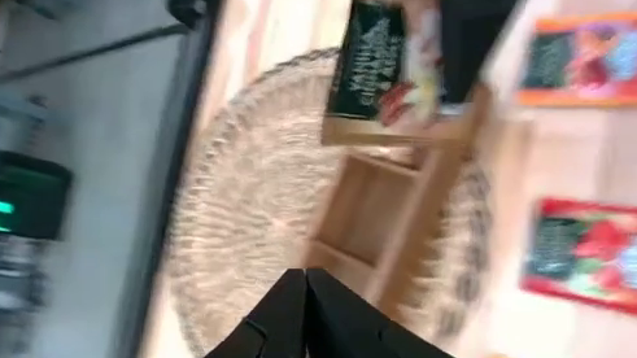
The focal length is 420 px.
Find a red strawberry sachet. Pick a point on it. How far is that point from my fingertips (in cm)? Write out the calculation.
Where the fingertips would meet: at (307, 289), depth ≈ 11.0 cm
Red strawberry sachet: at (601, 256), depth ≈ 25.9 cm
Ahead = object depth − fingertip depth = 25.9 − 11.0 = 14.9 cm
Right of the fingertips ≈ 19.8 cm
Down from the fingertips ≈ 0.6 cm
Distance = √(ahead² + right² + down²) = √(14.9² + 19.8² + 0.6²) = 24.8 cm
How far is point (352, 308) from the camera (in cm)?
8.0
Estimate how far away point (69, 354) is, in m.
2.440
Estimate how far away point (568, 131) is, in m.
0.285
